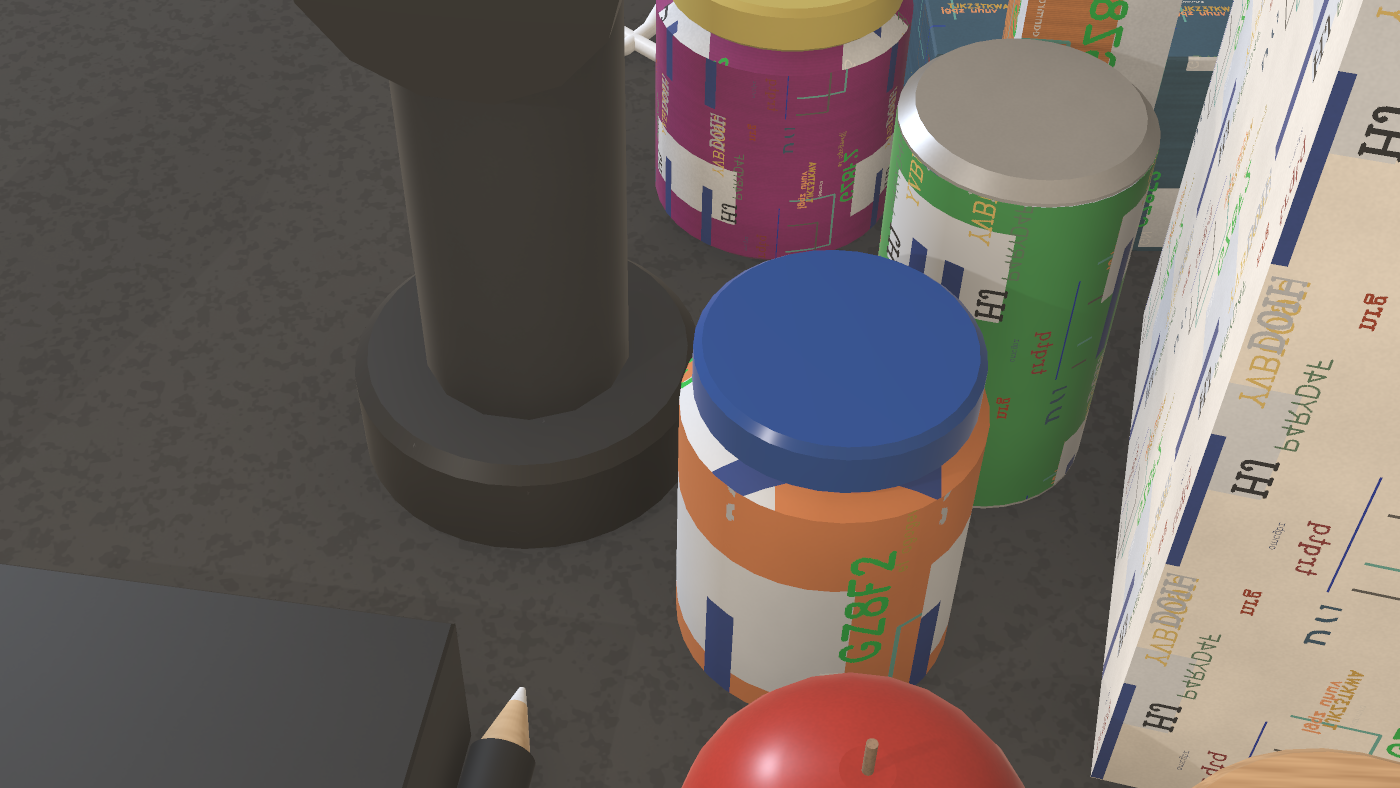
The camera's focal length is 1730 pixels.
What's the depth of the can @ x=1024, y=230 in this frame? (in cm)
42.0
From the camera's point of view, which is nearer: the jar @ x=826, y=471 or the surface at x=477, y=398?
jar @ x=826, y=471
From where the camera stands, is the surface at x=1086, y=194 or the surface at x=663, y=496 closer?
surface at x=1086, y=194
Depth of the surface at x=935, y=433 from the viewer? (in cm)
38.0
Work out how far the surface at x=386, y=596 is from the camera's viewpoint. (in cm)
47.6
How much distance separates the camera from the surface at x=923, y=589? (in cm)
41.7
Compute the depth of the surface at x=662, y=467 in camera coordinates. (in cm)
48.6
